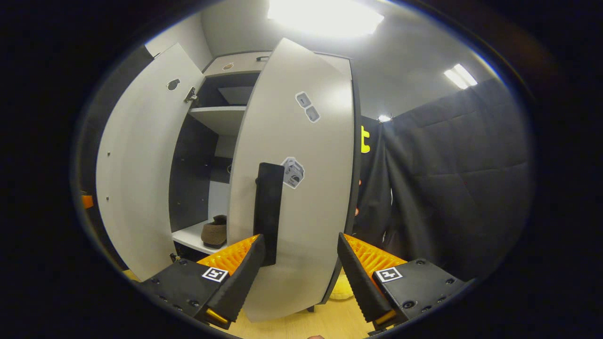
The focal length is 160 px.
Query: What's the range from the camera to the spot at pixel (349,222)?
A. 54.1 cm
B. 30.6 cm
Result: B
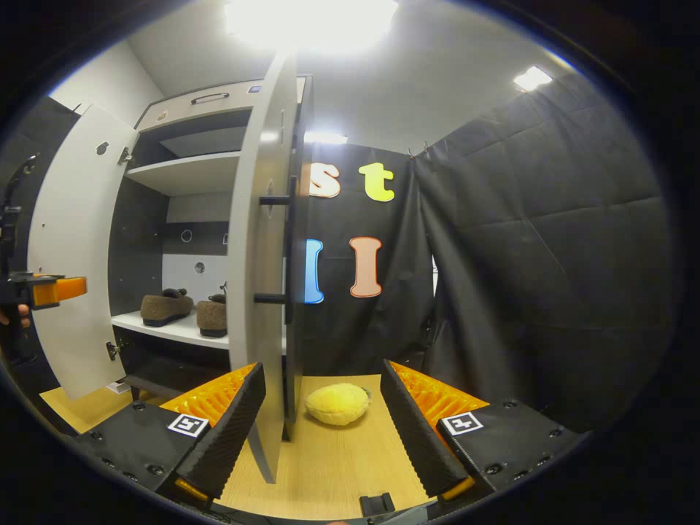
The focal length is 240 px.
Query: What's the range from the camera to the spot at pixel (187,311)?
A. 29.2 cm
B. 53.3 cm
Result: B
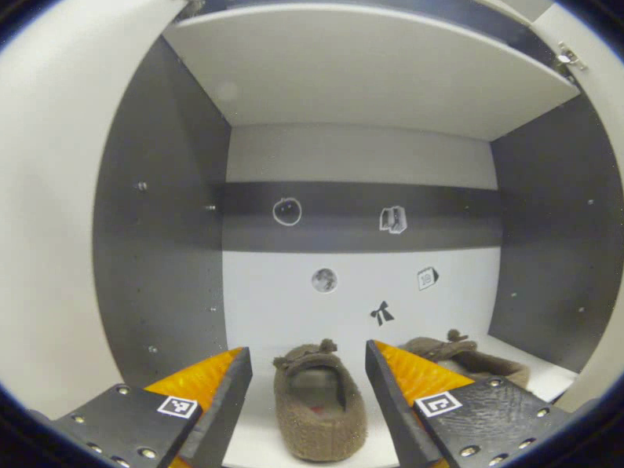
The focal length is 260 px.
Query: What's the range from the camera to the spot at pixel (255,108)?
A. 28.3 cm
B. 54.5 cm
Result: A
